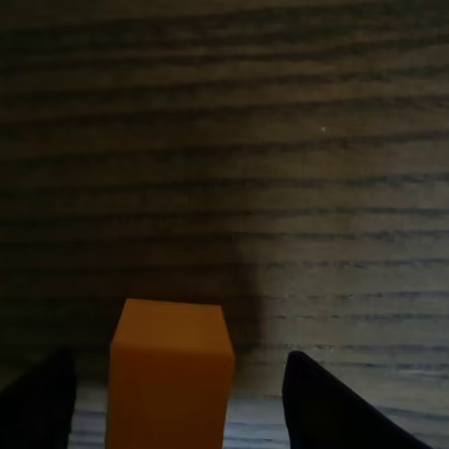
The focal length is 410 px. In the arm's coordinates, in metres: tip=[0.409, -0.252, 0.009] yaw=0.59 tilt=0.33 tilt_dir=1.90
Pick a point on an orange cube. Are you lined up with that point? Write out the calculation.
Orange cube: pixel (170, 387)
Where the gripper would land: (175, 375)
Gap right in the picture ≈ -0.002 m
Gap up in the picture ≈ 0.006 m (measured in the arm's xy plane; from this camera angle, the point appears below the landing spot)
Picture right, in the arm's axes = (cos(yaw), sin(yaw)) = (cos(0.59), sin(0.59)) = (0.831, 0.556)
Picture up, in the arm's axes = (-sin(yaw), cos(yaw)) = (-0.556, 0.831)
Move = gap right · picture right + gap up · picture up = -0.002 · (0.831, 0.556) + 0.006 · (-0.556, 0.831) = (-0.005, 0.004) m
Goal = tip + move = (0.409, -0.252) + (-0.005, 0.004) = (0.404, -0.248) m
Length of the move = √((-0.005)² + 0.004²) = 0.006 m
Lined up (within 0.02 m)? 0.006 < 0.02, so yes
